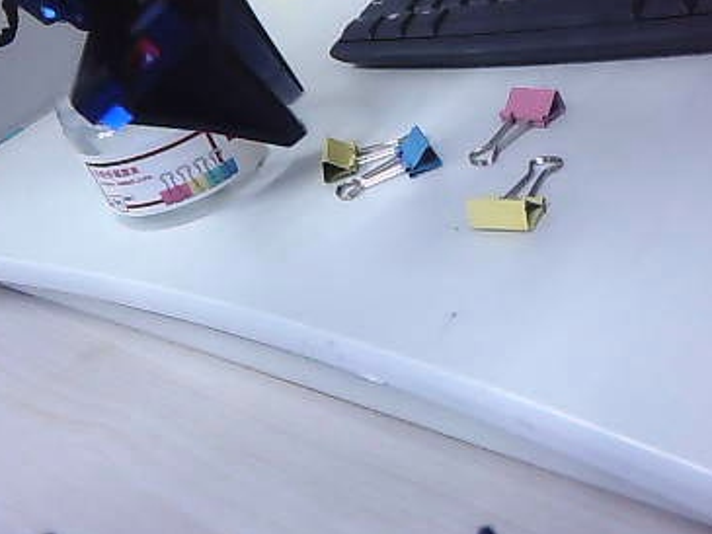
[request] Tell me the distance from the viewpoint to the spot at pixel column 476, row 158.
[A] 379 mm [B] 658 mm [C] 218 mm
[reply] [A] 379 mm
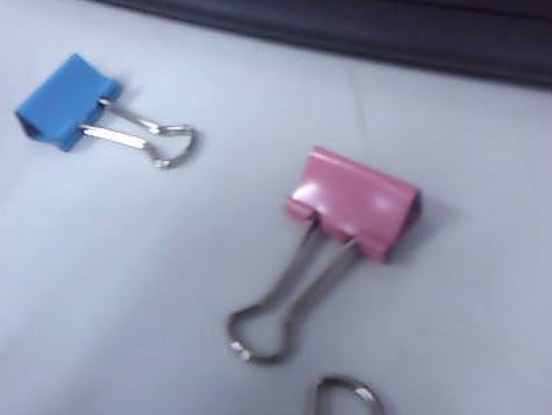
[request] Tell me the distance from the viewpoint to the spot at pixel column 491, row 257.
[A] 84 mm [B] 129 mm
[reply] [B] 129 mm
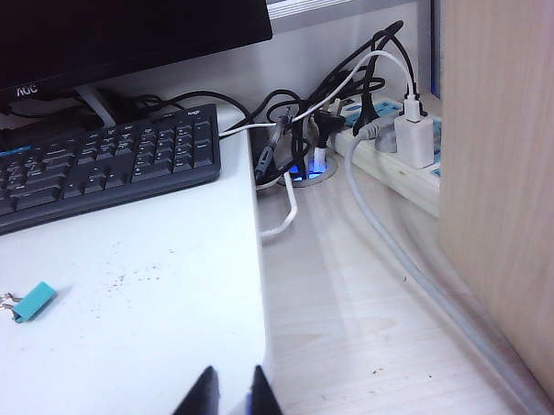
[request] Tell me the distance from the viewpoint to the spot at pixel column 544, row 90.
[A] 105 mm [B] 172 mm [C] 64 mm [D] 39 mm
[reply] [B] 172 mm
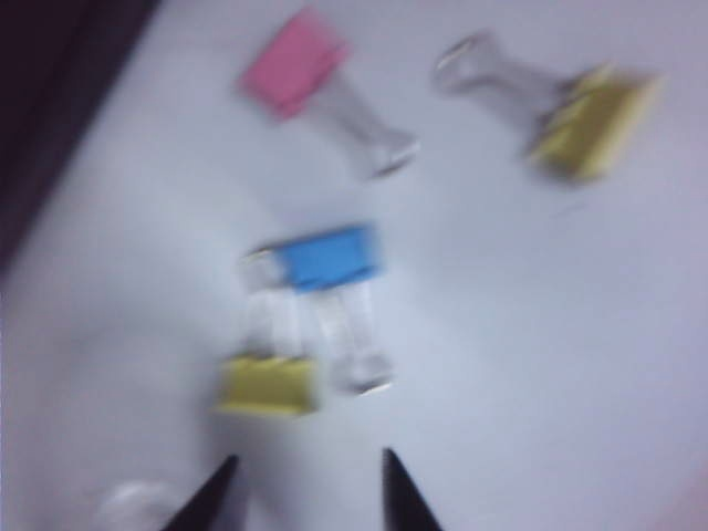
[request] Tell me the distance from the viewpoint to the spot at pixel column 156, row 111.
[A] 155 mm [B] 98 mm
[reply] [A] 155 mm
